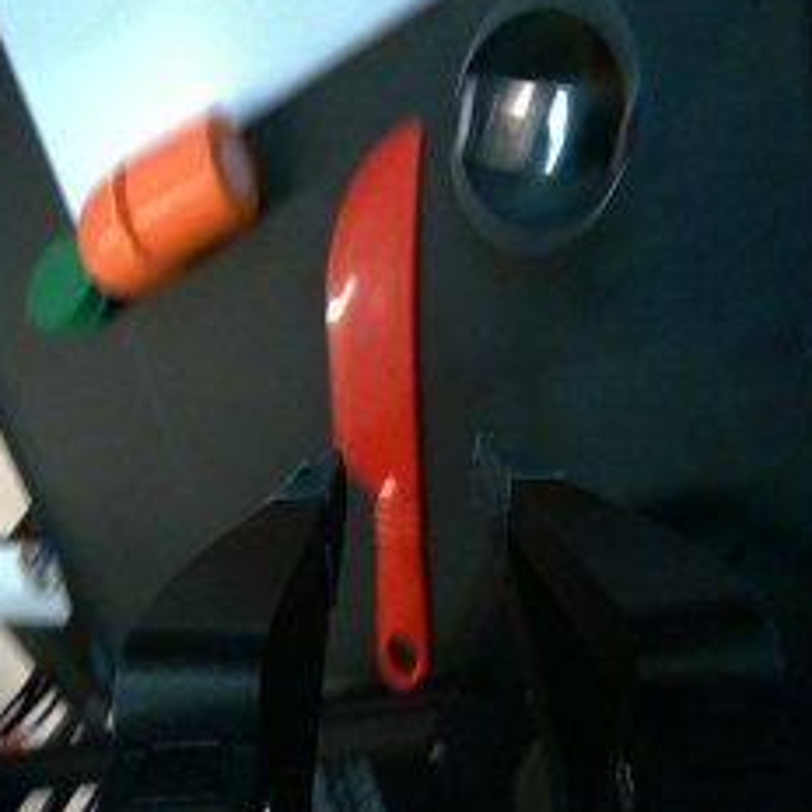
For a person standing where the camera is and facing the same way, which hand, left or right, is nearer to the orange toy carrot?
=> Left.
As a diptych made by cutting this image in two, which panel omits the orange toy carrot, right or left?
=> Right.
